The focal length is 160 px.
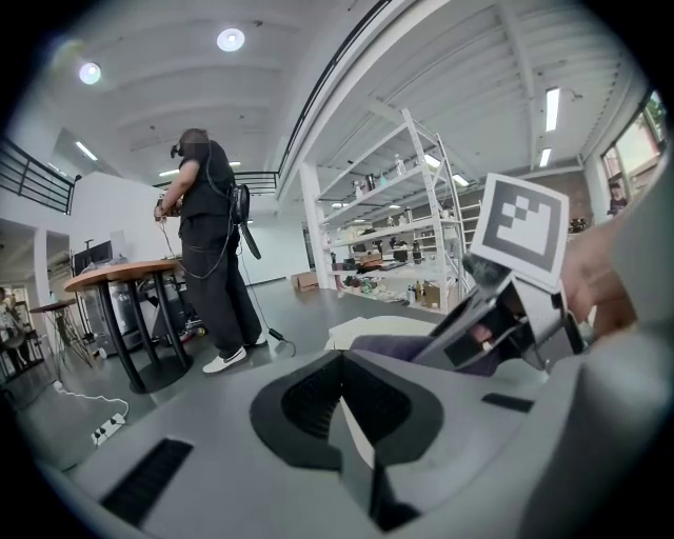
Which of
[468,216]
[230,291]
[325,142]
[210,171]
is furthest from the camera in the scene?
[468,216]

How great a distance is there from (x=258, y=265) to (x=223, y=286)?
16.065ft

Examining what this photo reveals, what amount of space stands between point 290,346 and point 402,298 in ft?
4.439

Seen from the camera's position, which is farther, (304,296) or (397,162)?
(304,296)

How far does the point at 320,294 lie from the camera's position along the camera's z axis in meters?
2.467

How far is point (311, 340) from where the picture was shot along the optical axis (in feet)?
3.659

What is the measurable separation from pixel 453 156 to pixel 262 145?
6452 mm

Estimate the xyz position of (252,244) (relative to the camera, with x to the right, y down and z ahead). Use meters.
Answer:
(-0.607, -0.188, 1.022)

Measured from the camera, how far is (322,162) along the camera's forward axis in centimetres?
297.8

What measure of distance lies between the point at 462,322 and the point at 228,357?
1.180 metres

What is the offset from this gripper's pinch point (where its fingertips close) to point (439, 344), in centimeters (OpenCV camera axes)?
(7.8, 0.9, 0.6)

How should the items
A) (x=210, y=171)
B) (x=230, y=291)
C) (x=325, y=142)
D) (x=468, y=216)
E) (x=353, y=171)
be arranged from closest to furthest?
1. (x=210, y=171)
2. (x=230, y=291)
3. (x=353, y=171)
4. (x=325, y=142)
5. (x=468, y=216)

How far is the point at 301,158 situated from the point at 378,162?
1645 mm

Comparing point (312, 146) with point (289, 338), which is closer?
point (289, 338)

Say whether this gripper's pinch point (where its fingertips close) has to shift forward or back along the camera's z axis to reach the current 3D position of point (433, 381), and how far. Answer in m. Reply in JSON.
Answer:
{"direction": "back", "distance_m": 0.049}

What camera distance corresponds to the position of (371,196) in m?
1.541

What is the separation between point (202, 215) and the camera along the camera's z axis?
70.2cm

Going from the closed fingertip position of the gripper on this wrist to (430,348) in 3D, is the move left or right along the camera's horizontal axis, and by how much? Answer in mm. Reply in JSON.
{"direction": "right", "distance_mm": 75}

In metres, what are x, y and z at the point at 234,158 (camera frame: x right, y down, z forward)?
(-4.299, -4.662, 4.999)

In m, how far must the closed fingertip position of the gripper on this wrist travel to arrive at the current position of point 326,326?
1.283

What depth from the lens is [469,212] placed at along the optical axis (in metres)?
4.616

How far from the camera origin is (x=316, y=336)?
117.6cm

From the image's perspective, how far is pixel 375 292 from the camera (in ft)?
7.768

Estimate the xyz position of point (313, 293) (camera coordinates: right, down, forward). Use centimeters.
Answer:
(-43.4, 36.6, 263.9)

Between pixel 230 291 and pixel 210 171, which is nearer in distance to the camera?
pixel 210 171

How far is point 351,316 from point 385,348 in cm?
133.3

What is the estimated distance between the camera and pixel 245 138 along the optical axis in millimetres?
4200
